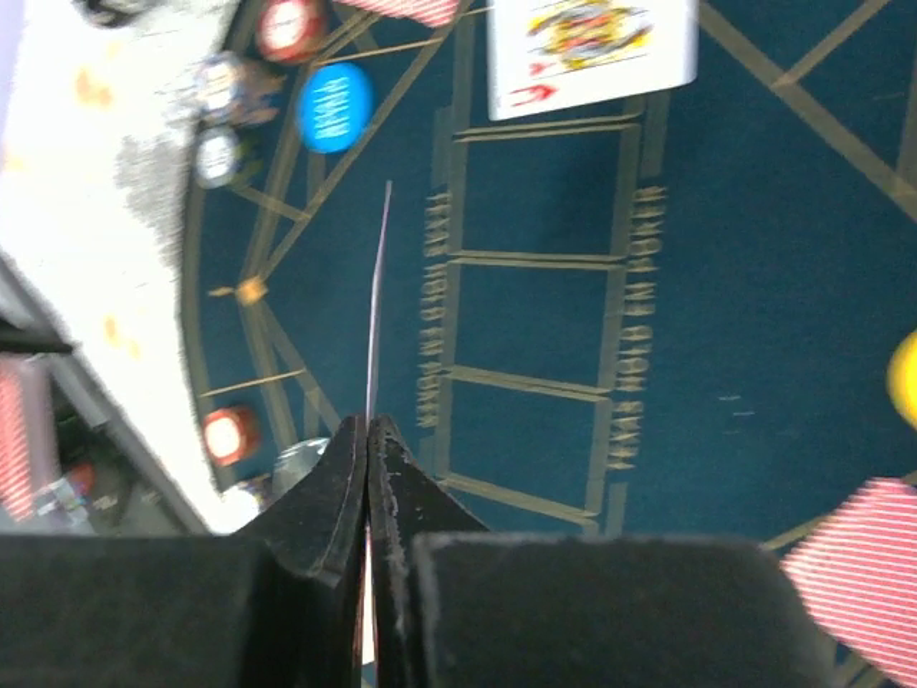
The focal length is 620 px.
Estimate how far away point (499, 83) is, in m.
0.310
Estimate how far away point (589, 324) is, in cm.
29.6
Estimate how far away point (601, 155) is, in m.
0.284
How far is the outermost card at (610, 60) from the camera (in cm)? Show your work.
Actual size ≈ 9.5 cm
Edge pixels: (490, 60), (695, 60)
Size in pixels = 695 - 490 = 205 px
Depth = focal length · actual size / size in pixels = 620 · 9.5 / 205 = 28.7 cm
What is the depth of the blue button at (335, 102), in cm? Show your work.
Actual size ≈ 5.1 cm
Edge pixels: (335, 63), (335, 152)
Size in pixels = 152 - 63 = 89 px
Depth = focal length · actual size / size in pixels = 620 · 5.1 / 89 = 35.5 cm
